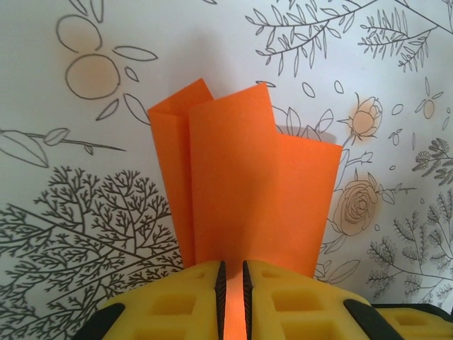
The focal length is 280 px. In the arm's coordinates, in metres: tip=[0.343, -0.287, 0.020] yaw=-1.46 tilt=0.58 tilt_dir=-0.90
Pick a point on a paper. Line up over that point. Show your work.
Paper: at (255, 192)
Going straight down, the gripper lands at: (234, 271)
Offset right in the image ≈ 0.007 m
Offset up in the image ≈ 0.027 m
Image right, in the arm's axes = (cos(yaw), sin(yaw)) = (cos(-1.46), sin(-1.46)) = (0.111, -0.994)
Image up, in the arm's axes = (-sin(yaw), cos(yaw)) = (0.994, 0.111)
Move = offset right × image right + offset up × image up = 0.007 × (0.111, -0.994) + 0.027 × (0.994, 0.111) = (0.028, -0.004) m
New position = tip + move = (0.343, -0.287) + (0.028, -0.004) = (0.371, -0.291) m
Distance to move = √(0.028² + (-0.004)²) = 0.028 m
Lined up before the move (within 0.02 m)? 0.028 ≥ 0.02, so no
